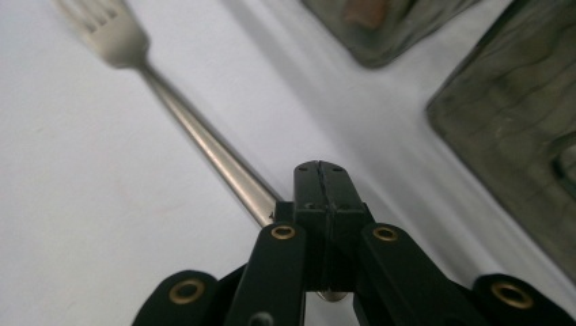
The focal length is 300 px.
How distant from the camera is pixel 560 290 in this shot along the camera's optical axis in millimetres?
98

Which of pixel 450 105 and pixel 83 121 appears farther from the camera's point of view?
pixel 83 121

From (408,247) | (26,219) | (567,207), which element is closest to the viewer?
(408,247)

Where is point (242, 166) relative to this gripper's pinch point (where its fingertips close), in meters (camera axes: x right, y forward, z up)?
(-0.027, 0.004, 0.005)

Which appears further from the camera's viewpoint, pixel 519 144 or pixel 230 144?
pixel 230 144

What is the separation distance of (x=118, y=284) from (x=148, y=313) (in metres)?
0.071

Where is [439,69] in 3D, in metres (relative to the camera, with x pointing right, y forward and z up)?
(0.064, 0.123, 0.039)

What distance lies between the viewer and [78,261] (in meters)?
0.110

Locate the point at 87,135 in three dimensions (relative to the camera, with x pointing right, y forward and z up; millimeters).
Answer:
(-85, 125, 12)

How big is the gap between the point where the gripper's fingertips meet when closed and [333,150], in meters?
0.015

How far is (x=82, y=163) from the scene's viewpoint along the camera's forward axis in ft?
0.399

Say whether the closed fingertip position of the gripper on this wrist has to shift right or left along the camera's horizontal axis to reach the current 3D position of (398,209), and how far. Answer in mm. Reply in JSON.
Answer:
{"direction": "right", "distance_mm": 32}

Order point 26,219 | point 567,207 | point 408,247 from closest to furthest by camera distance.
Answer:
point 408,247
point 567,207
point 26,219

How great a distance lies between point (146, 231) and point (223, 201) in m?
0.031

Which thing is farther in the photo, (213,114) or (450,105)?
(213,114)

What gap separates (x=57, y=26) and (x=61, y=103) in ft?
0.145

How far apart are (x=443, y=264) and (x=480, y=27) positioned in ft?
0.333

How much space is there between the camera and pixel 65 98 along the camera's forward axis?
0.131 metres

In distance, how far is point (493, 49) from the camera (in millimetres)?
76

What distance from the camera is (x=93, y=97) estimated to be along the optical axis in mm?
130

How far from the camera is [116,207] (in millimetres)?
115

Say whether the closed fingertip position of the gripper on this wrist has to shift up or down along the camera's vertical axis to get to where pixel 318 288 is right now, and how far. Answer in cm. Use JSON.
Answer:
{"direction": "down", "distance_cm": 2.6}

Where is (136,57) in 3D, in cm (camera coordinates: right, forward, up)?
(-6.9, 13.5, 4.8)

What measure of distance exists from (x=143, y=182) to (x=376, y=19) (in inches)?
4.19

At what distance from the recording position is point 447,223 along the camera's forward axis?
10.6 centimetres

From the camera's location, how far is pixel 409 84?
122 millimetres
